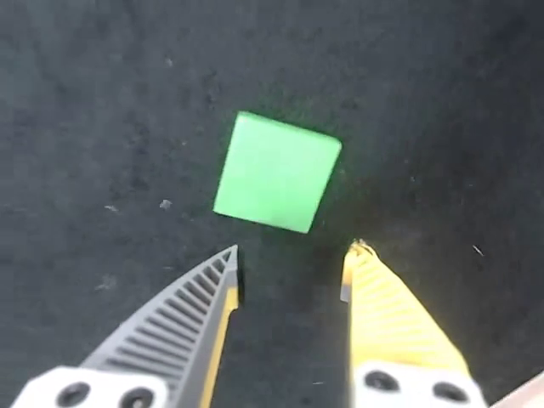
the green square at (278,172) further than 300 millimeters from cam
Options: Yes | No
No
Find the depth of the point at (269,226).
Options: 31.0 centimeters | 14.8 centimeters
14.8 centimeters
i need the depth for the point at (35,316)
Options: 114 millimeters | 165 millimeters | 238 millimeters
165 millimeters
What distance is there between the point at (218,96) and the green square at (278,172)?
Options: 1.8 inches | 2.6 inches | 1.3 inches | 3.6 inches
1.3 inches
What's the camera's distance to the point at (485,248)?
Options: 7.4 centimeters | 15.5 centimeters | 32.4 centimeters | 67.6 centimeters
15.5 centimeters
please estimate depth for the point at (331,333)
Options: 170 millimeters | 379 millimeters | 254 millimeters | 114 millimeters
170 millimeters
